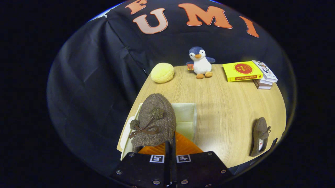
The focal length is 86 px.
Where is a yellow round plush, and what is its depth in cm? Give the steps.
Position in the image: (162, 73)
Opposite edges: (150, 73), (174, 73)
Apparent size = 174 - 150 = 24 px
Actual size ≈ 15.7 cm
Distance = focal length * actual size / apparent size = 86 * 15.7 / 24 = 56.3 cm
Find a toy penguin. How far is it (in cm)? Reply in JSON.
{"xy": [201, 62], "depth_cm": 45.5}
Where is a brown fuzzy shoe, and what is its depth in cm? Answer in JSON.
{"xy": [154, 120], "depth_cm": 12.7}
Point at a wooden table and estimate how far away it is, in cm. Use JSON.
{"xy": [225, 109], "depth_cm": 34.0}
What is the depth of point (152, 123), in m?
0.124
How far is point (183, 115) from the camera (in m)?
0.283
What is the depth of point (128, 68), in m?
0.818
